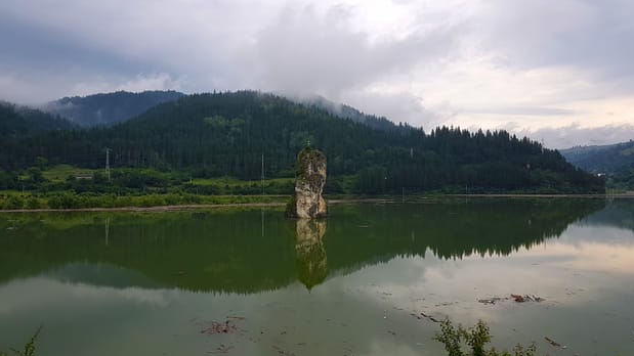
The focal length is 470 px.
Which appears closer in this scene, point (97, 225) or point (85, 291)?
point (85, 291)

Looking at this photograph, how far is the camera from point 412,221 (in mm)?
66546

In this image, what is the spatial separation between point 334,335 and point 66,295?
1663 cm

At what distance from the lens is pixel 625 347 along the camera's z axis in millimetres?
17517

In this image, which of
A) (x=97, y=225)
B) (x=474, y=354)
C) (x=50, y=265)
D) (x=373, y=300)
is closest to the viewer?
(x=474, y=354)

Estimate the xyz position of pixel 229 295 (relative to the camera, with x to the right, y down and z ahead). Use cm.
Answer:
(-487, 656, 2630)

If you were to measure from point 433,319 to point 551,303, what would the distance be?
7.21m

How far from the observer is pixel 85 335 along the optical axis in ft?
64.2

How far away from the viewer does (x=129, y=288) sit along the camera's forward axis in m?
28.3

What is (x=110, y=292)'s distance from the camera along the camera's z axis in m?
27.5

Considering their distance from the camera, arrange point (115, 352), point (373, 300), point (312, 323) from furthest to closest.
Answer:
point (373, 300) > point (312, 323) > point (115, 352)

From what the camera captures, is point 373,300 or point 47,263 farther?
point 47,263

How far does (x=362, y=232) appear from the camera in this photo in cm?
5381

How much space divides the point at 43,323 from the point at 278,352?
11.3 metres

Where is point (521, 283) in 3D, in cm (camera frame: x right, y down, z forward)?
(1250, 648, 2869)

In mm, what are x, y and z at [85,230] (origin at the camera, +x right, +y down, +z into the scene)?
(-27133, 6195, 55154)

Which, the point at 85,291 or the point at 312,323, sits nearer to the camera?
the point at 312,323

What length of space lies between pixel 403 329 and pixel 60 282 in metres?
22.2

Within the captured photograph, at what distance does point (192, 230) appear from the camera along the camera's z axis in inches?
2204

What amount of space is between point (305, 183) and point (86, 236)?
3041 cm

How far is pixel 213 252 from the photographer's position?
40.9 metres

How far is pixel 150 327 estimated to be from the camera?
20429 mm

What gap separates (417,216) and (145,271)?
162 ft
